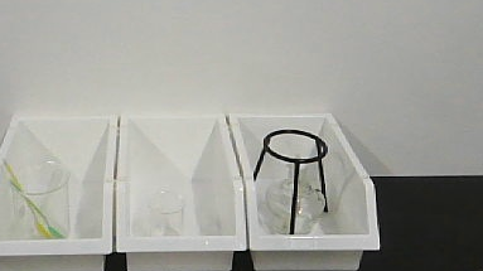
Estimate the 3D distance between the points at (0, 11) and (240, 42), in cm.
33.2
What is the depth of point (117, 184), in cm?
75.6
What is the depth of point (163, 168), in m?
0.938
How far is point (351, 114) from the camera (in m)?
0.923
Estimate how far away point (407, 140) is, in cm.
94.9
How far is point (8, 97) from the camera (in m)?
0.891
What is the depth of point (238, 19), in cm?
85.8
